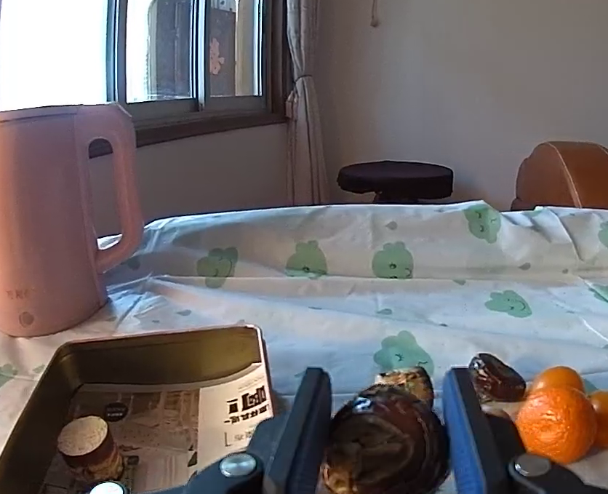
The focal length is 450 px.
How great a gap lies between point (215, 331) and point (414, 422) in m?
0.21

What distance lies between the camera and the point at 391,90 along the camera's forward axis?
2487 mm

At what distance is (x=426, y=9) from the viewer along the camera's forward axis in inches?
89.37

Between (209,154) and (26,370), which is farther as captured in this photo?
(209,154)

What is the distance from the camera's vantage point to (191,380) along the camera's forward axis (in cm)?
30.3

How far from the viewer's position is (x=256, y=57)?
226.0 centimetres

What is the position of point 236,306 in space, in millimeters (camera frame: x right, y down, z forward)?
(-64, 55, 410)

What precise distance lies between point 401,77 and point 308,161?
750mm

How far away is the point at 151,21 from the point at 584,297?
1.76m

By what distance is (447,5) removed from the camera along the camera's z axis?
221.3cm

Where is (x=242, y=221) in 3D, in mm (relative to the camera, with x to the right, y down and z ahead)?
(-71, -29, 511)

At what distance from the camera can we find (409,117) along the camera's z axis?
249.3 centimetres

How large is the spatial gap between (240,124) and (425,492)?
81.25 inches

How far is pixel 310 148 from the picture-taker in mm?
2432

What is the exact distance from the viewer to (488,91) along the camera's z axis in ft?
7.46

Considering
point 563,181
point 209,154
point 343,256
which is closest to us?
point 343,256

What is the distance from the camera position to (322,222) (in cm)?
50.2

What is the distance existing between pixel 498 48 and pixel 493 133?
511 mm

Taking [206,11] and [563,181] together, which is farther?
[206,11]

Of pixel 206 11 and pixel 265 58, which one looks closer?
pixel 206 11

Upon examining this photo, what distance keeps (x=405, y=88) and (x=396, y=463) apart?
261.5cm

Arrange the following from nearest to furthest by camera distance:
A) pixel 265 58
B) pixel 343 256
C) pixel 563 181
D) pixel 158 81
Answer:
pixel 343 256 → pixel 563 181 → pixel 158 81 → pixel 265 58

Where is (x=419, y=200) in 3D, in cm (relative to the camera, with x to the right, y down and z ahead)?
(56.7, -23.4, 214.9)
